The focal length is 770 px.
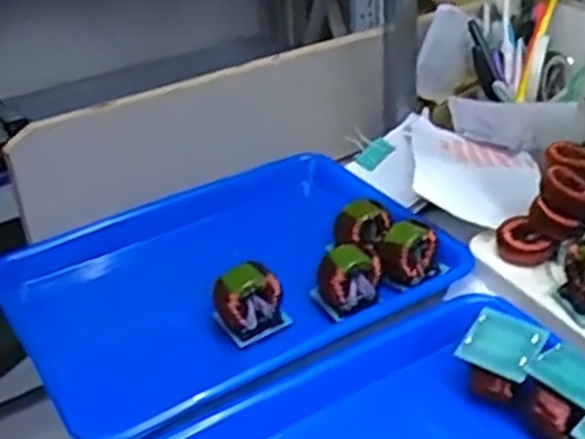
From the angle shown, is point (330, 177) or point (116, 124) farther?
point (330, 177)

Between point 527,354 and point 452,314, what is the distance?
0.289 ft

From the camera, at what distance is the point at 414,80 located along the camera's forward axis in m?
0.83

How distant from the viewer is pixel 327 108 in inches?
31.54

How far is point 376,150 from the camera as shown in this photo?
800 mm

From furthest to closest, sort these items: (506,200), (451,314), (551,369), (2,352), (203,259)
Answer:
1. (2,352)
2. (203,259)
3. (506,200)
4. (451,314)
5. (551,369)

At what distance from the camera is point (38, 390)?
152.7cm

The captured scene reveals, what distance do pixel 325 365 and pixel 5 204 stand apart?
3.169 feet

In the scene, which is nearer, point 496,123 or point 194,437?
point 194,437

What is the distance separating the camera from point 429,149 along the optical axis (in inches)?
27.91

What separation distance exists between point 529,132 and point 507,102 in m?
0.04

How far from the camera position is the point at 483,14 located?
81.6cm

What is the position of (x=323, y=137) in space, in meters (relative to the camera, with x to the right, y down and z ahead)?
(0.033, -0.087, 0.824)

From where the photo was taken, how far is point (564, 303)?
558 mm

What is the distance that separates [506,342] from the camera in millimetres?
498

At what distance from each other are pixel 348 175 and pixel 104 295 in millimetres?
268

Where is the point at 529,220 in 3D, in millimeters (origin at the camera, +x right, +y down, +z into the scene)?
(190, 0, 612)

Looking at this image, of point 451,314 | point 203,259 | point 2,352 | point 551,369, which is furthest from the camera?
point 2,352

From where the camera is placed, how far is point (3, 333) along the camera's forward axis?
148.1 cm

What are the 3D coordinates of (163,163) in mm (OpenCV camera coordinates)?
(-122, -53, 737)

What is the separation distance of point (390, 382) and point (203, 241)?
0.873 ft

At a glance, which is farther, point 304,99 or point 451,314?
point 304,99

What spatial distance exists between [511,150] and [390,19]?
0.18 meters
